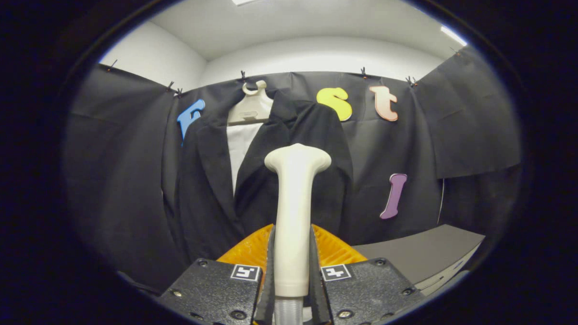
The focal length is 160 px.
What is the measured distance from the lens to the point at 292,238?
0.105 m

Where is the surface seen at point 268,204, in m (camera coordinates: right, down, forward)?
(-0.038, 0.088, 0.275)

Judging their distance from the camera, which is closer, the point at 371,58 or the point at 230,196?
the point at 230,196

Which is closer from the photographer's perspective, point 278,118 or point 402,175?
point 278,118

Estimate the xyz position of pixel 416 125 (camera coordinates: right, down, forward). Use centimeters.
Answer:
(76.8, -25.9, 66.5)

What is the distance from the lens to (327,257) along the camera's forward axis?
8.0cm

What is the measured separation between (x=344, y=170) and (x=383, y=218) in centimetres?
68.0

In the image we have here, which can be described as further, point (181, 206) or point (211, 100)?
point (211, 100)

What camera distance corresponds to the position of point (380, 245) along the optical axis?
38.4cm

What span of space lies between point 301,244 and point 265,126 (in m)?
0.255

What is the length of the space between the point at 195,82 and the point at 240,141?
1.618m

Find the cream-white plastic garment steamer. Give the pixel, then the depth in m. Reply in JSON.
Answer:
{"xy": [294, 213], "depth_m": 0.122}

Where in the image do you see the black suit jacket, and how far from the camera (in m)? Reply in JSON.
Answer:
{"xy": [208, 180], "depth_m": 0.276}

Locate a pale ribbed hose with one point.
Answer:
[289,317]

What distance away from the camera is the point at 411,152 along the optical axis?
2.235ft

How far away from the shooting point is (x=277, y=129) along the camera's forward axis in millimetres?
292

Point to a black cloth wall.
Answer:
[463, 122]

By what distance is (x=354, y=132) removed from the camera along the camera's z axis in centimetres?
75.0

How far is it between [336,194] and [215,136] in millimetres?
284

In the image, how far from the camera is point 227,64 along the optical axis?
1209 millimetres

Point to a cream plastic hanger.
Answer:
[252,108]

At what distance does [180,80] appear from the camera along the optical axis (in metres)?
1.017
